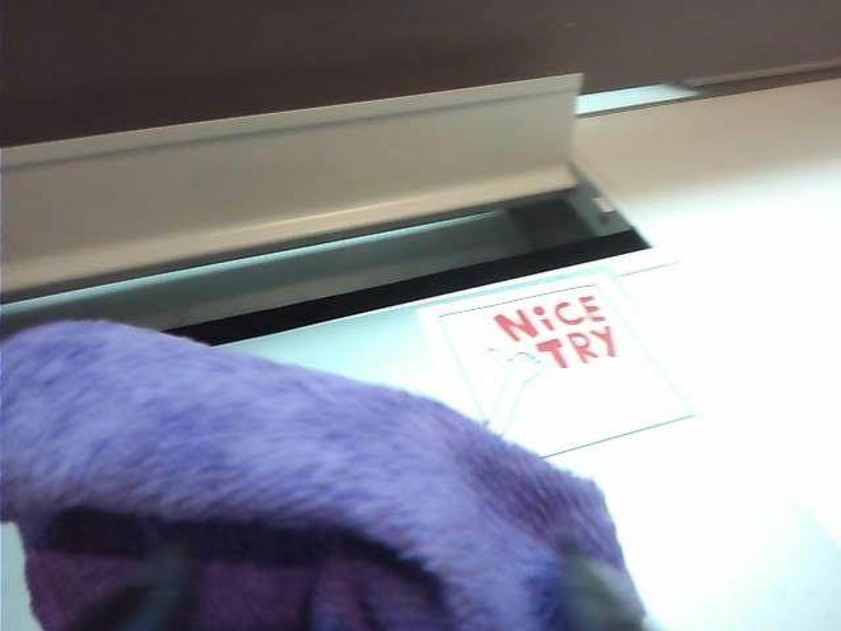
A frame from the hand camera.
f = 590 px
| fingers to the purple rag forward along the tool axis | 0.9 cm |
| jaw alignment to the purple rag | left 0.7 cm; up 0.2 cm |
